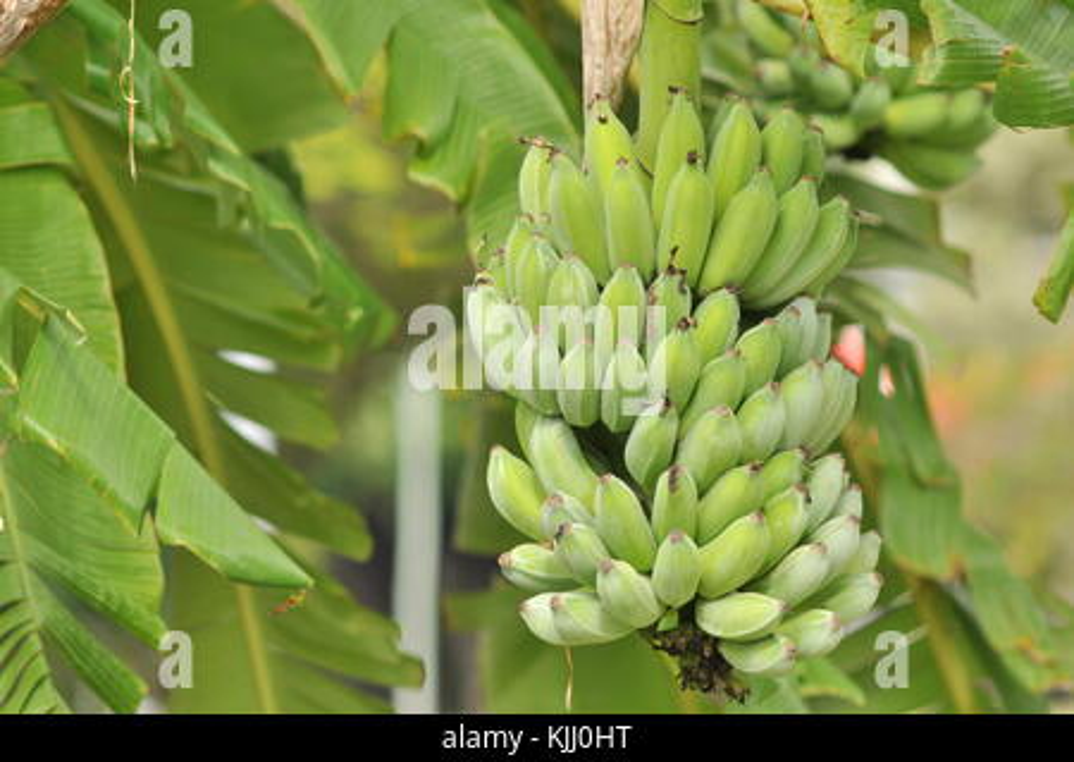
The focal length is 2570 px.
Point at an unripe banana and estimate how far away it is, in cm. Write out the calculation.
Position in the image: (686, 220)
Edge pixels: (688, 280), (693, 154)
Span in the image = √((693 - 688)² + (280 - 154)²) = 126 px
True span ≈ 10.0 cm
Distance = focal length × true span / span in the image = 2570 × 10.0 / 126 = 204.0 cm
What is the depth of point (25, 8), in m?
2.186
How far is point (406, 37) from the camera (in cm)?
260.6
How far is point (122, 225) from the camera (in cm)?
303.1
